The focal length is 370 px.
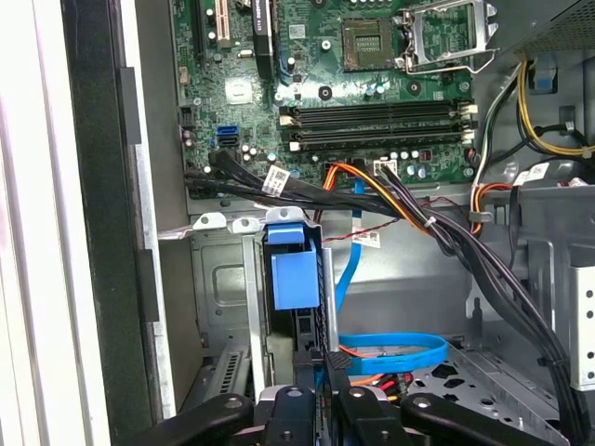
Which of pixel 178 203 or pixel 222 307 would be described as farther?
pixel 222 307

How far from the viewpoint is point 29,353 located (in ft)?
0.489

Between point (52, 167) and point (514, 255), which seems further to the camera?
point (514, 255)

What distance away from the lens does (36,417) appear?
15.2 centimetres

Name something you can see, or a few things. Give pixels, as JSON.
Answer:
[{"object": "thin blue flat cable", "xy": [395, 362]}]

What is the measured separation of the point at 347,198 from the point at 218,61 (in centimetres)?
15.7

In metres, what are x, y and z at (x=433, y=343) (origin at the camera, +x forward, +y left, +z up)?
(0.191, -0.072, -0.060)

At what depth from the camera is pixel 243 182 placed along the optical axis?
9.87 inches

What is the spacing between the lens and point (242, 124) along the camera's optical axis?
30.3 cm

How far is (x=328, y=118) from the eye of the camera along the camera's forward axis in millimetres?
300

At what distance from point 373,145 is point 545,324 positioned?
173 mm

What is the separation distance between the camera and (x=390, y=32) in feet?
0.993

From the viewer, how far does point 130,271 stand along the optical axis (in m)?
0.151

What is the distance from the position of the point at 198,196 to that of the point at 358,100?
155 millimetres

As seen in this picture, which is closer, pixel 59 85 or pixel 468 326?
pixel 59 85

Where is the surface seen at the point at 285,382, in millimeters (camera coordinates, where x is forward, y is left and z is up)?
(179, 5, -75)

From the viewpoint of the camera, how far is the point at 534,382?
0.260 m

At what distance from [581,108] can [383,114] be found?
0.184m
